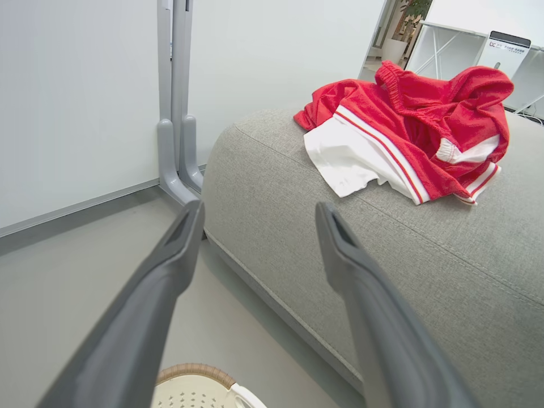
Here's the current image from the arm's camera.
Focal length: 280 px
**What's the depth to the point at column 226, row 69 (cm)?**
About 69.9 centimeters.

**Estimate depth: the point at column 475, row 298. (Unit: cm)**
It's about 27.8 centimeters away.

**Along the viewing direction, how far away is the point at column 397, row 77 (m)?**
Somewhere near 0.358 meters.

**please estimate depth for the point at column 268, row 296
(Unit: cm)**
The point at column 268, row 296 sits about 47.0 centimeters away.

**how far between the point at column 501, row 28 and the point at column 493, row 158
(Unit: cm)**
About 345.6 centimeters apart.

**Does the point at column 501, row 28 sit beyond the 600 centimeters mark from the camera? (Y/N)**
N.

